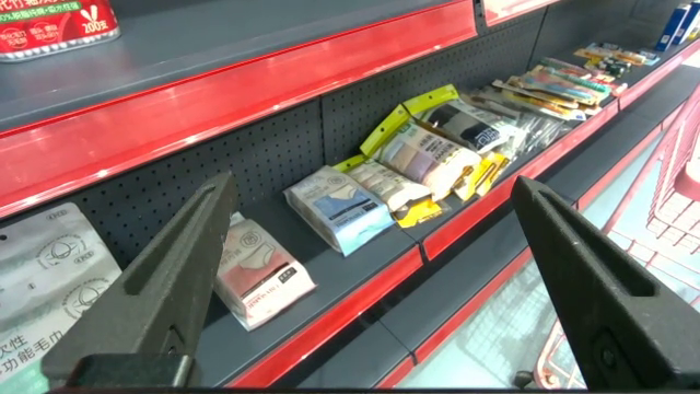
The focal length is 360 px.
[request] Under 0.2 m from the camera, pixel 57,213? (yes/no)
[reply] No
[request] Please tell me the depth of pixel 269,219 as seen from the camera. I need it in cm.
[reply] 71.8 cm
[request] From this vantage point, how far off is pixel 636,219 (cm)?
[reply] 146.7 cm
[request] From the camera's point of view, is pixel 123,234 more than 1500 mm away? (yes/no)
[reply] No
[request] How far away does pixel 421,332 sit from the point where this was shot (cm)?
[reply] 98.2 cm
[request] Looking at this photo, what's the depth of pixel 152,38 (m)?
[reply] 0.270 m
